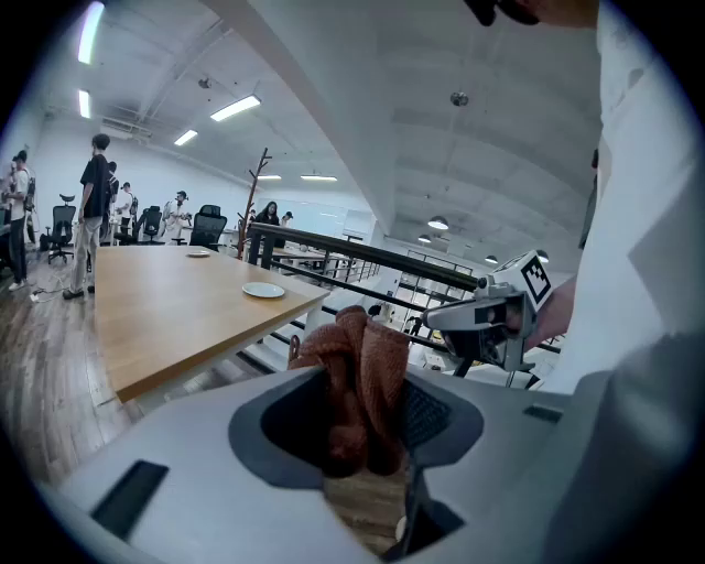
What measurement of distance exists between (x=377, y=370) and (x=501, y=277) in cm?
26.7

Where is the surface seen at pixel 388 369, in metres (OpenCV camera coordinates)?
(0.018, 0.045, 0.078)

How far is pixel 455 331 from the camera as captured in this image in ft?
0.640

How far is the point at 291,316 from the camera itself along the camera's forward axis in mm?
526

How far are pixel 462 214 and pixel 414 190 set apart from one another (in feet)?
4.900

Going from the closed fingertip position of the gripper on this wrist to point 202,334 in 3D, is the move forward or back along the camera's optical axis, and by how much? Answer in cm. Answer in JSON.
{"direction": "forward", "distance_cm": 15.8}

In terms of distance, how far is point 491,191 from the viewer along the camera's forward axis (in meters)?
2.689

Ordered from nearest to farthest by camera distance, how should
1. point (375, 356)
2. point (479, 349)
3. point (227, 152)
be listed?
point (375, 356)
point (479, 349)
point (227, 152)

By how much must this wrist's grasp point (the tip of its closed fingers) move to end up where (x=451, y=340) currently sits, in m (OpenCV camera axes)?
(0.136, 0.033, 0.104)

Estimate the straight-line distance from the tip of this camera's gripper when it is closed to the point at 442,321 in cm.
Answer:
13.9

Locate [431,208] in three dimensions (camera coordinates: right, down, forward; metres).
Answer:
(2.151, -1.995, 4.076)

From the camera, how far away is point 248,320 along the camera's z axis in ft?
1.265

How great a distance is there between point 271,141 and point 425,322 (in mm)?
4643

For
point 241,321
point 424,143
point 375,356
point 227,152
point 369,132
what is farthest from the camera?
point 227,152

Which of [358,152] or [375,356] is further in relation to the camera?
[358,152]

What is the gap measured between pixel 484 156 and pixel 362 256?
10.916 feet

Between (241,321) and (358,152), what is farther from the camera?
(358,152)

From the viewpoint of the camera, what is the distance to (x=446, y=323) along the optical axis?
19.6cm

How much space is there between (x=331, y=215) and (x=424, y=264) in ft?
13.827

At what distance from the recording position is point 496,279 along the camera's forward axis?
8.72 inches

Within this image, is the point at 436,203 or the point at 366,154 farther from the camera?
the point at 436,203

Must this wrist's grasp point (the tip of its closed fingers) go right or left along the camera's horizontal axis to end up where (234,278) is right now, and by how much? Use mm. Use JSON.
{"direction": "left", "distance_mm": 530}

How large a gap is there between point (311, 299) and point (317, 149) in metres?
3.948

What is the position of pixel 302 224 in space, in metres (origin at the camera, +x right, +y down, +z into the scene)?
(-1.450, -1.675, 4.575)

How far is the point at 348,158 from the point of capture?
1.790 meters

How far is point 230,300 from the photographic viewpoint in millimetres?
451

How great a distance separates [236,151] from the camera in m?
3.187
